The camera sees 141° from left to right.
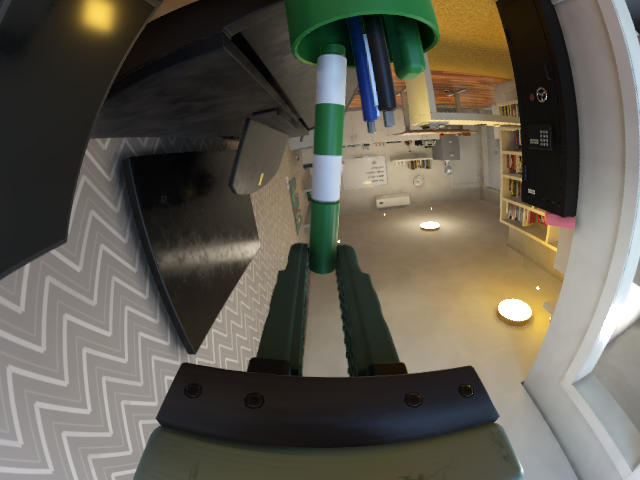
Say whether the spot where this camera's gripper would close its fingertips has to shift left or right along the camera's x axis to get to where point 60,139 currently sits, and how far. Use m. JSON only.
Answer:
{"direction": "left", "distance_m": 0.190}

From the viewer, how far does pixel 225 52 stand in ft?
0.565

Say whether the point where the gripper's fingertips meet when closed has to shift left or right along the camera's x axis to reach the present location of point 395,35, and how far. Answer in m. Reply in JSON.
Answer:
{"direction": "right", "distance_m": 0.040}

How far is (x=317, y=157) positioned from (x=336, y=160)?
0.010 m

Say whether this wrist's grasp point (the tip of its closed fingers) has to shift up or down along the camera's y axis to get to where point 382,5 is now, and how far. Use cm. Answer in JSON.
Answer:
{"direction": "up", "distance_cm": 10.8}

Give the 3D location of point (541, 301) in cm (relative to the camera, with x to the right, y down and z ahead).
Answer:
(234.1, 65.0, 198.1)

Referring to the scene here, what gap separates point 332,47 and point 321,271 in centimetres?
12.9

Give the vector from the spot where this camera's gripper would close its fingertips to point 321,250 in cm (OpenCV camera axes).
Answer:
(0.0, -0.4, -1.7)

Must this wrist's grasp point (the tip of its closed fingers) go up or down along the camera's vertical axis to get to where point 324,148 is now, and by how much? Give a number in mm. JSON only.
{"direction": "up", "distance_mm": 58}

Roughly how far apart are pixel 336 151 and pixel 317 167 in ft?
0.044

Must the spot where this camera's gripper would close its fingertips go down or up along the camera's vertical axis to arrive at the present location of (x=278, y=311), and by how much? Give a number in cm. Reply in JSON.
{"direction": "down", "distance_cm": 1.8}

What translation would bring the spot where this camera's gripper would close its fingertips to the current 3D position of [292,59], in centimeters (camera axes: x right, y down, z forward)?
(-4.2, -27.6, 14.8)

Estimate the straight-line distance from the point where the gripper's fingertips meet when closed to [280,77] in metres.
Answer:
0.358

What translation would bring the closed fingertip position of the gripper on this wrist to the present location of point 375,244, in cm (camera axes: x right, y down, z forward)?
(91.5, 6.4, 404.6)

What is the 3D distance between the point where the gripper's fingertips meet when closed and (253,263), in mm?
1080

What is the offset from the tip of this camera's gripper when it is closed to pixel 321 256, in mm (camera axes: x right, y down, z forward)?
(0, 0, -15)

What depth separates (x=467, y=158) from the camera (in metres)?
5.801

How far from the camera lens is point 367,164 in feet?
19.475

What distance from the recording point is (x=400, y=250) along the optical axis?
3.837m

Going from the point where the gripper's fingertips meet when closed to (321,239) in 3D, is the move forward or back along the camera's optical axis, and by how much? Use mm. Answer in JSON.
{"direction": "back", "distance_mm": 19}
